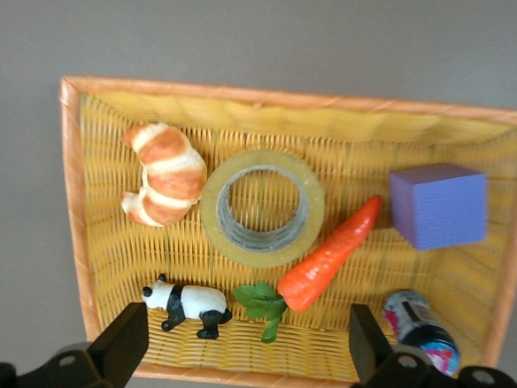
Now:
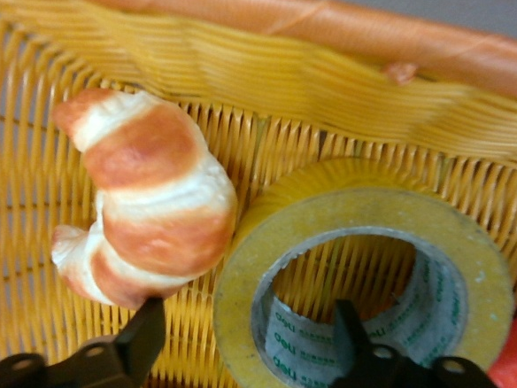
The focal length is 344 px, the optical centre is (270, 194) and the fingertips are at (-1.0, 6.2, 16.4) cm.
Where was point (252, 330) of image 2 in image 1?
[218, 220]
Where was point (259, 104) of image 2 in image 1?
[213, 125]
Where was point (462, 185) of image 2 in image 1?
[314, 151]
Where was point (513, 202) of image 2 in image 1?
[339, 156]
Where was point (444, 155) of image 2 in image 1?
[302, 138]
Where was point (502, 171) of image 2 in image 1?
[330, 142]
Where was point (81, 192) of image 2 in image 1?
[132, 177]
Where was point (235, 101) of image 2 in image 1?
[201, 125]
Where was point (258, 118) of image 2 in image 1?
[214, 131]
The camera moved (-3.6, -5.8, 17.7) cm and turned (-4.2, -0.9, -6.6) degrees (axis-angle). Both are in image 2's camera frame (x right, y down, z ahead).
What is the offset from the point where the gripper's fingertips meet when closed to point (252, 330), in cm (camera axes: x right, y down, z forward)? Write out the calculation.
In image 1: (218, 220)
Lens distortion: small
Corrected for the turn = (218, 220) rotated by (4.2, 0.9, 6.6) degrees = (222, 189)
Shift in y = 189 - 330 = -141 px
Pixels from centre = 189 - 194 = -5 px
Depth = (focal length × move down - pixels from centre × move ahead) / shift = (344 × (-5.8) - (-5) × 17.7) / (-141) = (-1995.2 - (-88.5)) / (-141) = -1906.7 / (-141) = 13.5 cm
Right of the camera = (x - centre x) × depth / focal length = (252 - 270) × 13.5 / 344 = -0.7 cm
Down from the camera = (y - centre y) × depth / focal length = (330 - 194) × 13.5 / 344 = 5.3 cm
Offset = (right, down, depth) - fingertips = (-0.7, 5.3, 13.5) - (-1.0, 6.2, 16.4) = (0.3, -0.9, -2.9) cm
Would the fingertips close on that exact spot? maybe
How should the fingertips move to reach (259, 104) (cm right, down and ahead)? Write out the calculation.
In image 1: (213, 125)
Lens distortion: small
Corrected for the turn = (213, 125) rotated by (4.2, 0.9, 6.6) degrees = (227, 93)
Shift in x = 227 - 259 = -32 px
Pixels from centre = 227 - 270 = -43 px
Depth = (focal length × move right - pixels from centre × move ahead) / shift = (344 × (-3.6) - (-43) × 17.7) / (-32) = (-1238.4 - (-761.1)) / (-32) = -477.3 / (-32) = 14.9 cm
Right of the camera = (x - centre x) × depth / focal length = (259 - 270) × 14.9 / 344 = -0.5 cm
Down from the camera = (y - centre y) × depth / focal length = (104 - 194) × 14.9 / 344 = -3.9 cm
Offset = (right, down, depth) - fingertips = (-0.5, -3.9, 14.9) - (-1.0, 6.2, 16.4) = (0.5, -10.1, -1.5) cm
Would the fingertips close on that exact spot? no
